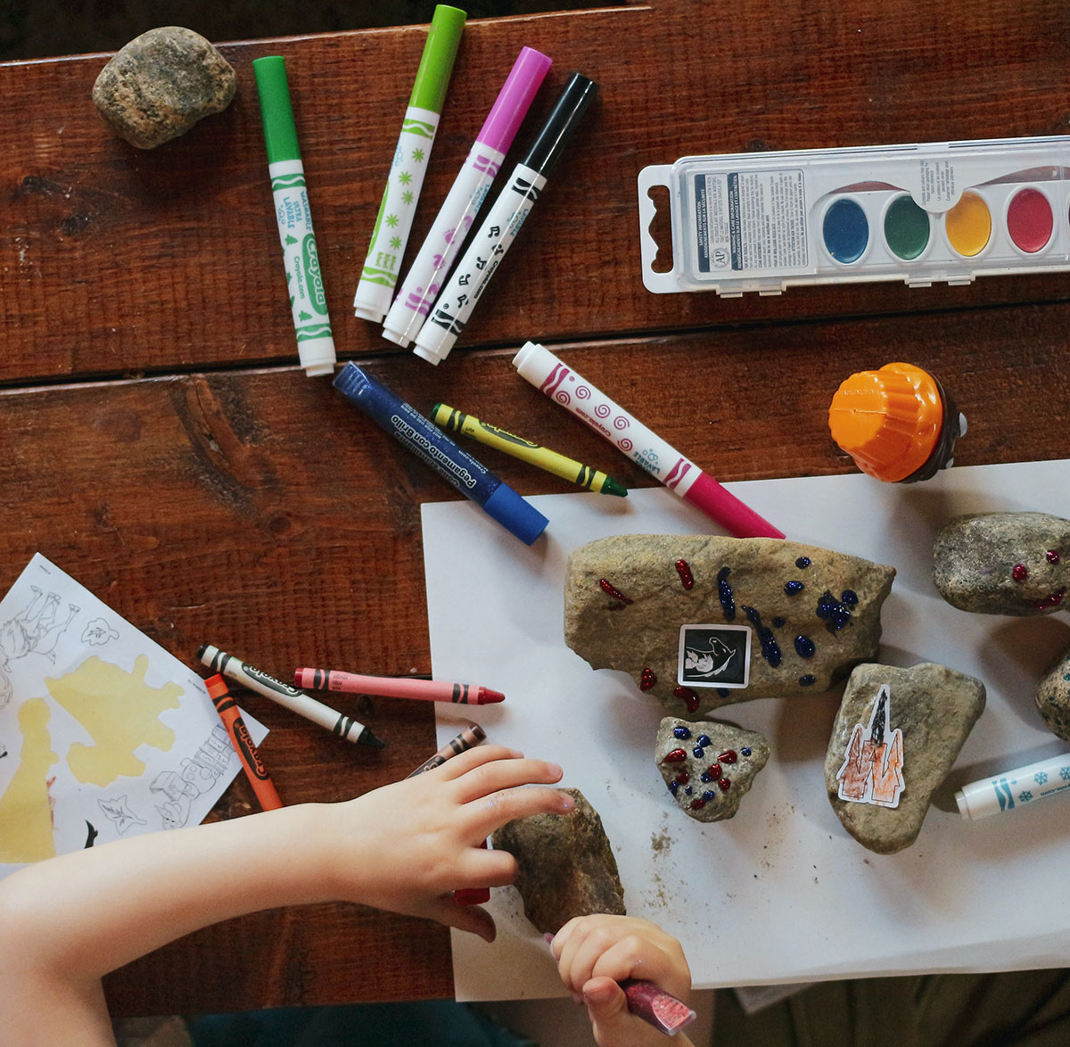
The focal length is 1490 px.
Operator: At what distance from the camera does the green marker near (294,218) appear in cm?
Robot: Roughly 64.4 cm.
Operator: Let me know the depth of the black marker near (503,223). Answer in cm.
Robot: Roughly 64.0 cm.
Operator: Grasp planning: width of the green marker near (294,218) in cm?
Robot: Roughly 1.4 cm.
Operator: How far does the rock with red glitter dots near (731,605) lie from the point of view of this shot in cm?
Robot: Roughly 62.9 cm.
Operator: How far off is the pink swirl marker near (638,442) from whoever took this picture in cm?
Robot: Roughly 64.4 cm.
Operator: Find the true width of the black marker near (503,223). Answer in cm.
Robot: Roughly 1.5 cm.
